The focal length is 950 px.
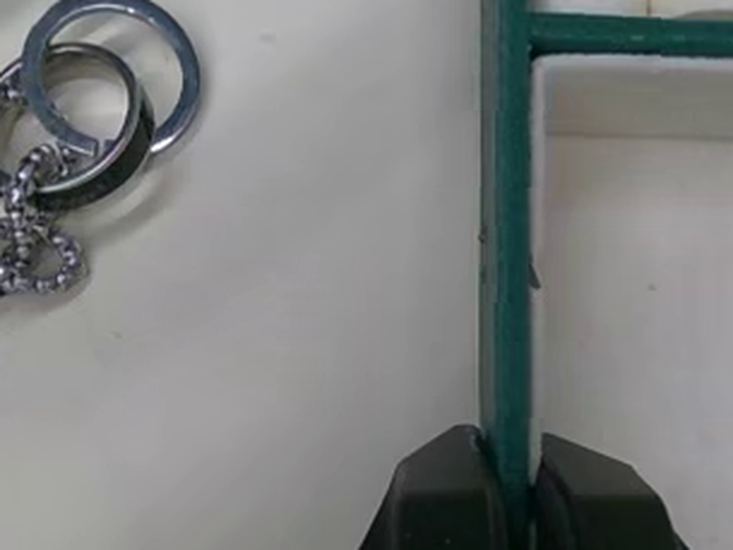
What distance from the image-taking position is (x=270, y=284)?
11.7 cm

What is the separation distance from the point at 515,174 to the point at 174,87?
5.2 centimetres

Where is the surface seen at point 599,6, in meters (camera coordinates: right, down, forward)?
(0.024, -0.028, 0.099)

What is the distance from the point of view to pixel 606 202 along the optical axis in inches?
4.35

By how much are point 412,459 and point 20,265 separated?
5.9 cm

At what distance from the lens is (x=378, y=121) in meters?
0.121

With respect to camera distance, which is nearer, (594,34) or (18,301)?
(594,34)

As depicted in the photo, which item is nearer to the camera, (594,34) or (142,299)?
(594,34)

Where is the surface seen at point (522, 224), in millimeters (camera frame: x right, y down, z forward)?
(15, -5, 92)

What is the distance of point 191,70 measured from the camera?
123 mm

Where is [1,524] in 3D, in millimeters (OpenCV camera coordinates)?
(-44, 30, 112)

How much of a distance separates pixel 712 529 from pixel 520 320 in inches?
1.45

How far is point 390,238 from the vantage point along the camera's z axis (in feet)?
0.381

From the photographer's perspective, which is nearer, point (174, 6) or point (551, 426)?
point (551, 426)

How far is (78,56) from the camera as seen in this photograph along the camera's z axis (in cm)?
12.4

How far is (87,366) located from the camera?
0.381 ft

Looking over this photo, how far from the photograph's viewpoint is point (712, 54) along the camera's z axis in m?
0.096

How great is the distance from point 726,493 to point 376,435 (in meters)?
0.041

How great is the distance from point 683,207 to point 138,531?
0.075 m

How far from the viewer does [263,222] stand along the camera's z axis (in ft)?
0.390
